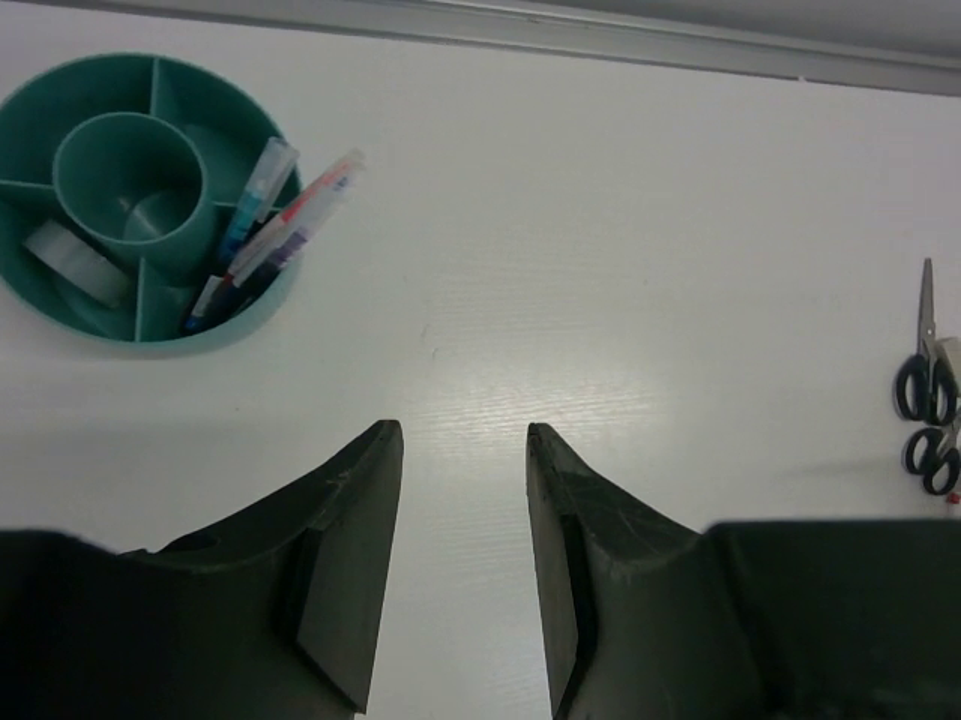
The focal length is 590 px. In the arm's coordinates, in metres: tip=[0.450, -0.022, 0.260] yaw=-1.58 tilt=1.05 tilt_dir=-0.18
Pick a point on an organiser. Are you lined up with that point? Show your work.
Organiser: at (128, 149)
Spot straight below the gripper: (372, 444)
Offset right in the picture ≈ -0.134 m
Offset up in the picture ≈ 0.147 m
Picture right, in the arm's axes = (cos(yaw), sin(yaw)) = (cos(-1.58), sin(-1.58)) = (-0.009, -1.000)
Picture up, in the arm's axes = (-sin(yaw), cos(yaw)) = (1.000, -0.009)
Move = offset right * picture right + offset up * picture up = -0.134 * (-0.009, -1.000) + 0.147 * (1.000, -0.009) = (0.148, 0.133) m
Goal = tip + move = (0.450, -0.022) + (0.148, 0.133) = (0.598, 0.111) m
Distance to move = sqrt(0.148^2 + 0.133^2) = 0.199 m
Lined up (within 0.02 m)? 0.199 >= 0.02, so no
